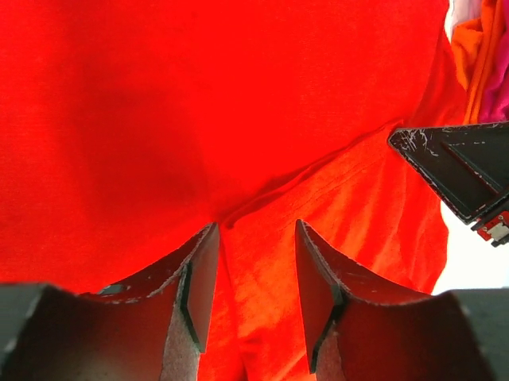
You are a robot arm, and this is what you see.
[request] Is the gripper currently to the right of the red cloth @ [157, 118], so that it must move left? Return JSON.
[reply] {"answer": true}
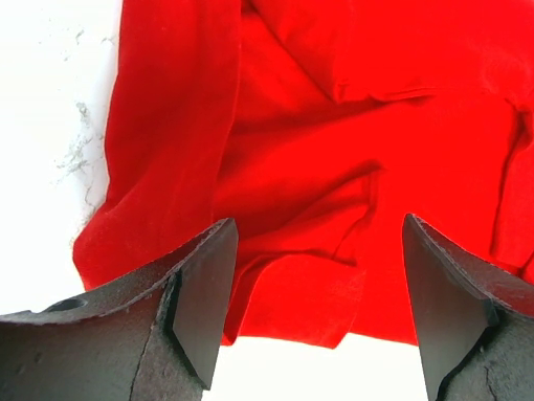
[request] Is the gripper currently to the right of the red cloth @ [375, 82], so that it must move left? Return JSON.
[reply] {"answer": false}
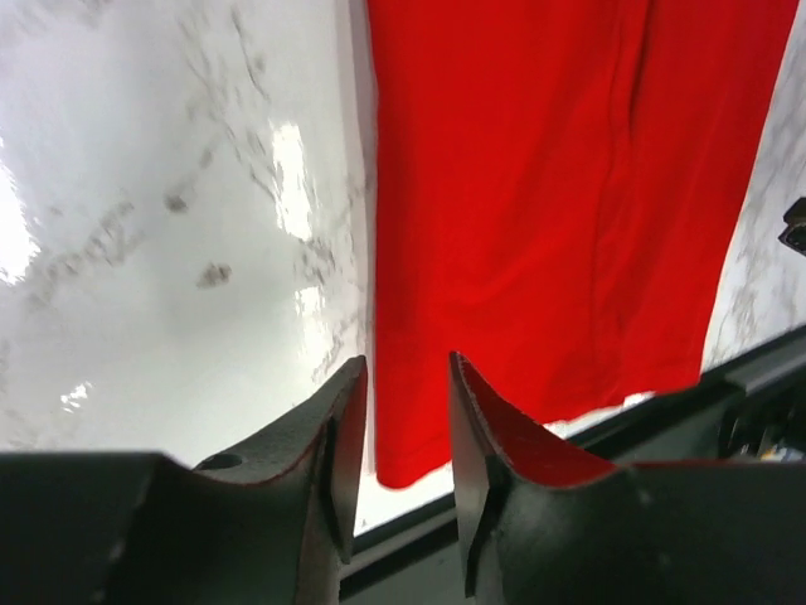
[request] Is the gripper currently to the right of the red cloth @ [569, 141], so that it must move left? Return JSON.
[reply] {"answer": false}
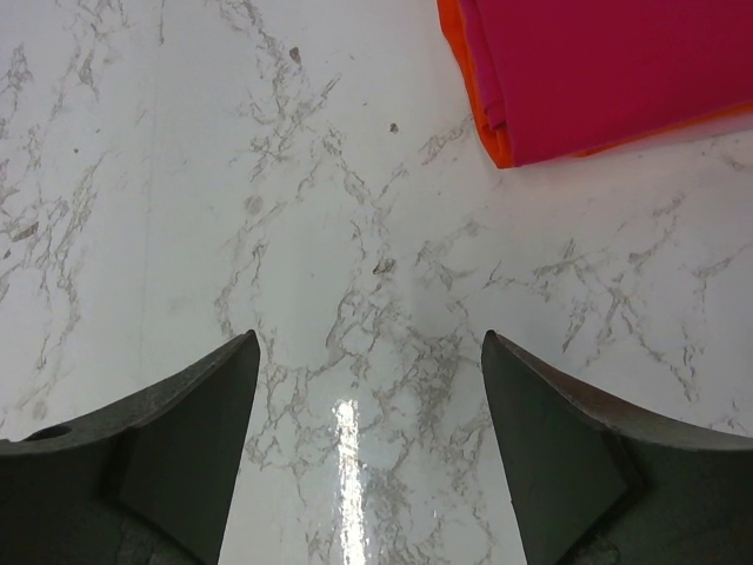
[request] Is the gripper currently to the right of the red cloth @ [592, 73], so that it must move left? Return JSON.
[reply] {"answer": false}
